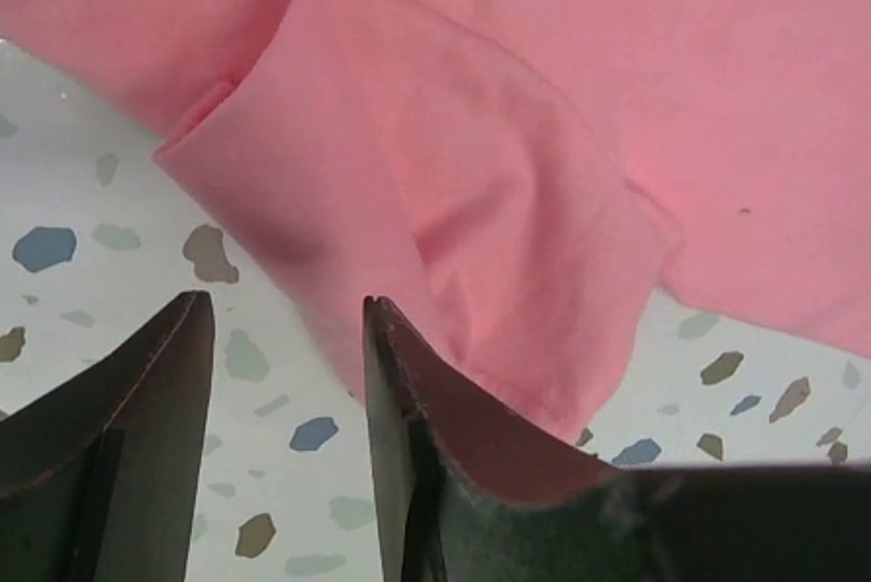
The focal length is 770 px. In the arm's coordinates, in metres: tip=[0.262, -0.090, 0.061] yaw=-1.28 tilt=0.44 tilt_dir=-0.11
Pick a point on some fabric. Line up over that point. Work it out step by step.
Fabric: at (521, 16)
Going straight down, the gripper lands at: (261, 213)
Error right in the picture ≈ 0.065 m
Error up in the picture ≈ 0.043 m
Picture right, in the arm's axes = (cos(yaw), sin(yaw)) = (cos(-1.28), sin(-1.28)) = (0.287, -0.958)
Picture up, in the arm's axes = (-sin(yaw), cos(yaw)) = (0.958, 0.287)
Move = error right × picture right + error up × picture up = 0.065 × (0.287, -0.958) + 0.043 × (0.958, 0.287) = (0.060, -0.050) m
New position = tip + move = (0.262, -0.090) + (0.060, -0.050) = (0.322, -0.140) m
Distance to move = √(0.060² + (-0.050)²) = 0.078 m
Already lined up (within 0.02 m)? 0.078 ≥ 0.02, so no
